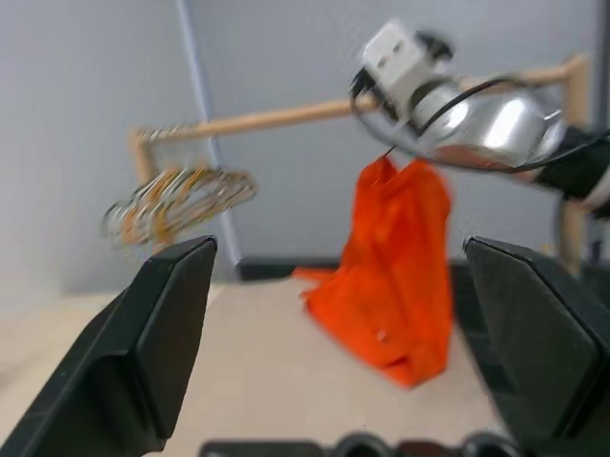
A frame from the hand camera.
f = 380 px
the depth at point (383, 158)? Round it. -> 21 inches.
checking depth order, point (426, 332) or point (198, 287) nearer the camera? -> Point (198, 287).
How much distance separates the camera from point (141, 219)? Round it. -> 26 inches.
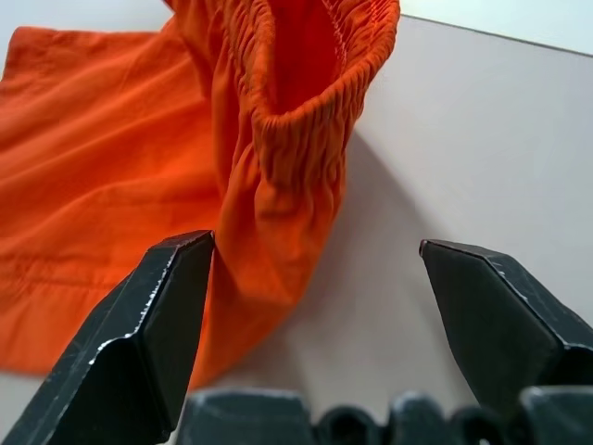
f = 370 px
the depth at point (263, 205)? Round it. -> 3 inches.
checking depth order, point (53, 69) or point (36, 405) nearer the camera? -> Point (36, 405).
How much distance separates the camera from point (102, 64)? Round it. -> 8 inches.
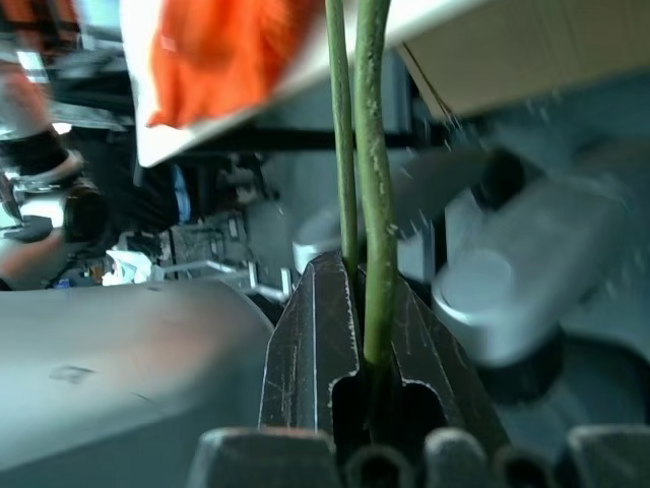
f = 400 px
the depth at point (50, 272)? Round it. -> 17 inches.
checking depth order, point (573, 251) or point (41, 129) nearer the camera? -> Point (573, 251).
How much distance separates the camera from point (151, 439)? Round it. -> 8 inches.
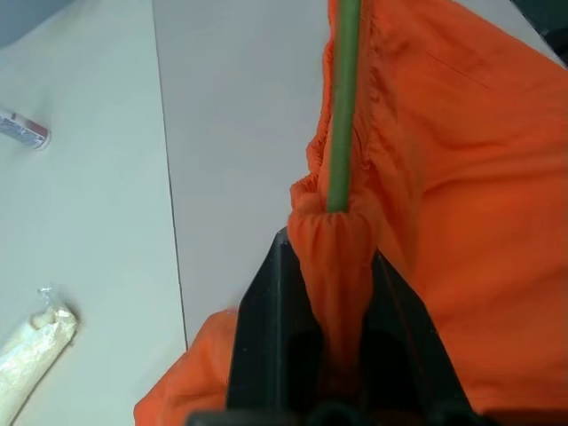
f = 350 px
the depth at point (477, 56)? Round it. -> 10 inches.
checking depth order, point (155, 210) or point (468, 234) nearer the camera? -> Point (468, 234).
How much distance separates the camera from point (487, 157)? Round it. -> 9 inches.
